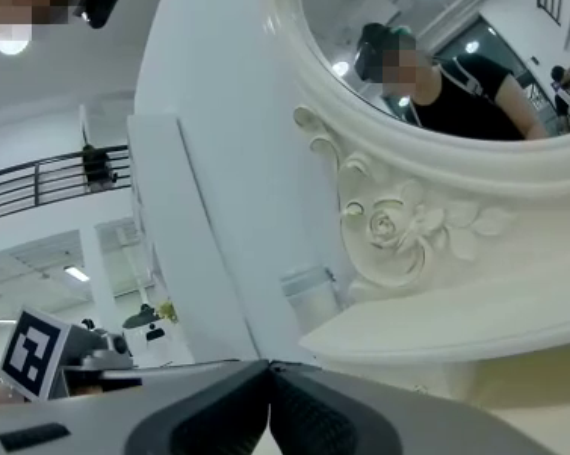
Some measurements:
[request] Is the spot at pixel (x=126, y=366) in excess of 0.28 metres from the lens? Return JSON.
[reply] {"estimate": false}
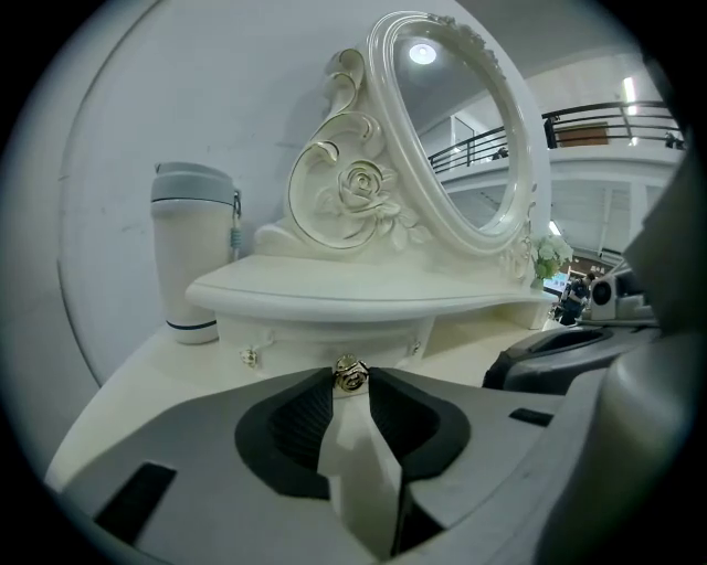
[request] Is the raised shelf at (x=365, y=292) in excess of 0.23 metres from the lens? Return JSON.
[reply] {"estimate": false}
